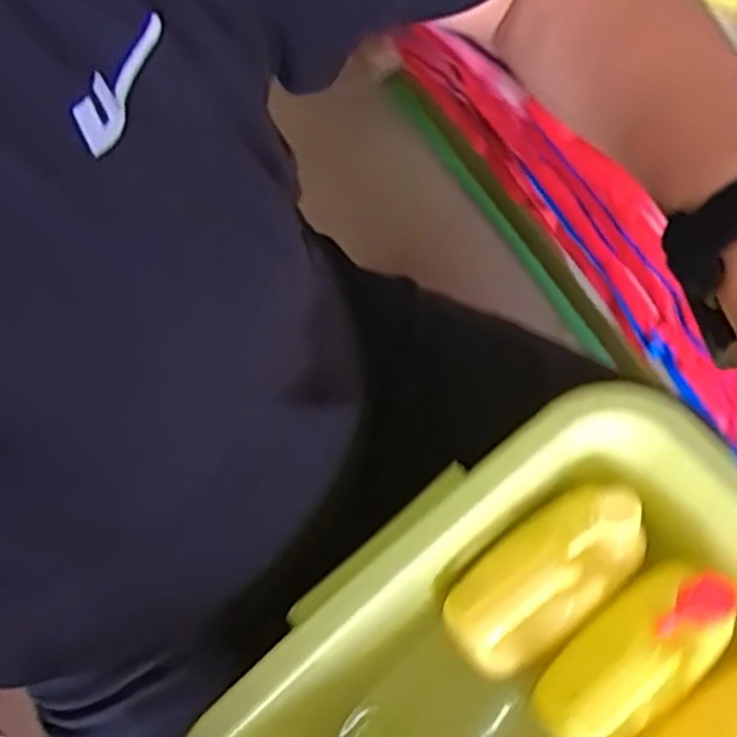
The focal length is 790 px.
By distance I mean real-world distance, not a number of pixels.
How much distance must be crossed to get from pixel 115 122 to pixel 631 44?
20.6cm

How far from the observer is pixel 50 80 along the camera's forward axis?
228 mm

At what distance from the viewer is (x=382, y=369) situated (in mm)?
660

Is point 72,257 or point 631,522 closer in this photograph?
point 72,257

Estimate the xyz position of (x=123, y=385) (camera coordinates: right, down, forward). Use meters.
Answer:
(-0.084, 0.007, 0.290)

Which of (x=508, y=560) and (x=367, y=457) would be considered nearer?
(x=508, y=560)

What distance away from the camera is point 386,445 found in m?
0.644

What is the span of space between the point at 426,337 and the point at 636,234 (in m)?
0.397

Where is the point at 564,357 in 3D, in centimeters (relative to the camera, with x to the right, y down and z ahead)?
(16.7, -0.9, 65.3)

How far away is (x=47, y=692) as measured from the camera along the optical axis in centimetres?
55.7

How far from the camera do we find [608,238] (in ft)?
3.187

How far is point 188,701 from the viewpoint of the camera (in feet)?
1.780

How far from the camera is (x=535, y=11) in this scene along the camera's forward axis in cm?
35.8

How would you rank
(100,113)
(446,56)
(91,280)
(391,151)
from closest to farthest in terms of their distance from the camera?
1. (100,113)
2. (91,280)
3. (446,56)
4. (391,151)

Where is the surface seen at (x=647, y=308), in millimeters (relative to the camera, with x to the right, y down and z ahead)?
(361, -78, 986)

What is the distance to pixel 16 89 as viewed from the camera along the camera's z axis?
0.225 m

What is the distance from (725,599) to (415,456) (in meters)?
0.274

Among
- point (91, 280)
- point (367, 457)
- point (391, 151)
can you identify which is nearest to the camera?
point (91, 280)

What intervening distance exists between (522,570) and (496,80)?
0.748 metres

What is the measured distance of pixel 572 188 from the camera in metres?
0.983

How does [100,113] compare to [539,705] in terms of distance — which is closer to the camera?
[100,113]

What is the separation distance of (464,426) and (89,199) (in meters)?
0.440

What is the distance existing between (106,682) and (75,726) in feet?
0.176
